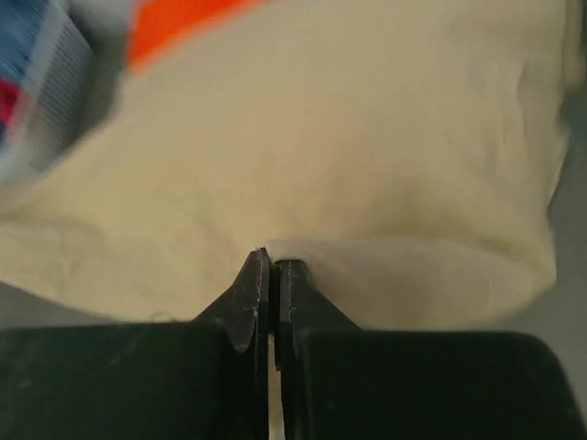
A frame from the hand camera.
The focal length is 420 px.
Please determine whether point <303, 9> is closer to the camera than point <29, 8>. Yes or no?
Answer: Yes
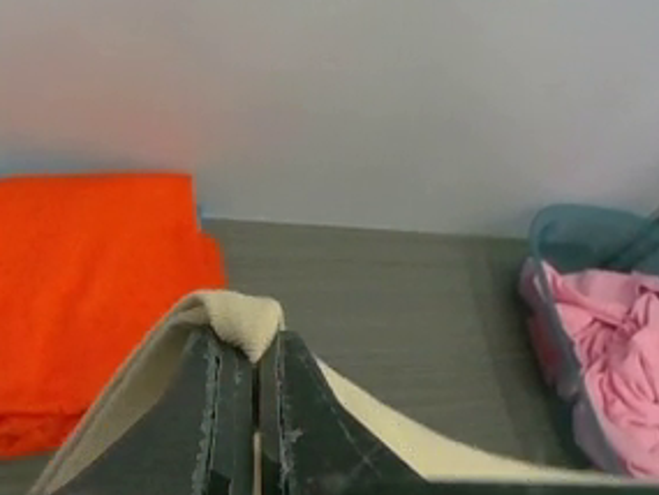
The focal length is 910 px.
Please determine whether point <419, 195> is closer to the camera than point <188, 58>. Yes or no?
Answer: No
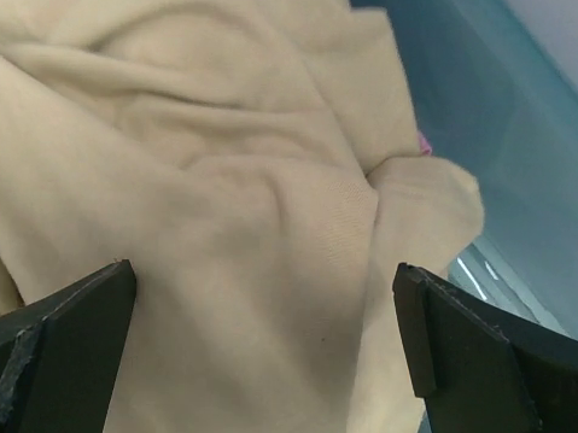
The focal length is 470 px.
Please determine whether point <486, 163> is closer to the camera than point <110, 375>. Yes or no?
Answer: No
